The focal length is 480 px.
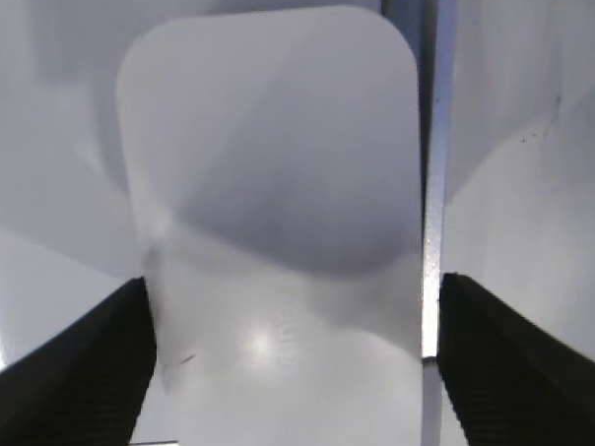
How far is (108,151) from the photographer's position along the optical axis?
5.14 inches

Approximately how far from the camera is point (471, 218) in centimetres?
14.5

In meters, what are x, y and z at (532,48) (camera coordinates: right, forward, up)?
(0.063, 0.128, 0.047)

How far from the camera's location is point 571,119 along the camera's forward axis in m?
0.136

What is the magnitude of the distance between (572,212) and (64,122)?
147 millimetres

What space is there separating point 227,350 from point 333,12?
0.078 m

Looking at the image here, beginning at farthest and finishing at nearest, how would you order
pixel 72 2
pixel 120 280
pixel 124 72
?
pixel 120 280, pixel 72 2, pixel 124 72

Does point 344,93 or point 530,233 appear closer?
point 344,93

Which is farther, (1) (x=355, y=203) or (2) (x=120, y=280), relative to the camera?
(2) (x=120, y=280)

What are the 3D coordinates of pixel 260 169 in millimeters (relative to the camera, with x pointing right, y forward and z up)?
(-8, 103, 11)

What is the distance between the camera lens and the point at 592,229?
14.9 cm

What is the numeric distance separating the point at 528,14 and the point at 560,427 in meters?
0.103

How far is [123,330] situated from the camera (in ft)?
0.333

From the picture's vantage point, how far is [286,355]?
11.6 cm

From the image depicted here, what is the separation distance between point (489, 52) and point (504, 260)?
0.207ft

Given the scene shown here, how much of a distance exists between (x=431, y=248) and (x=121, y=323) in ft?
0.286

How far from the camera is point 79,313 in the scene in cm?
14.8

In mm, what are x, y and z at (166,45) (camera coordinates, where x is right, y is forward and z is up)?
(-26, 95, 35)

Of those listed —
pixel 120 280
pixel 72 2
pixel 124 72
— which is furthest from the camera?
pixel 120 280

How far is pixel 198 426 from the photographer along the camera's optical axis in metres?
0.122

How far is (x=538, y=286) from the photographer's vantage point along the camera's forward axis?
15.5cm

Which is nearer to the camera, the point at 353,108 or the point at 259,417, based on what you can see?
the point at 353,108

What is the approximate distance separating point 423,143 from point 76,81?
93mm
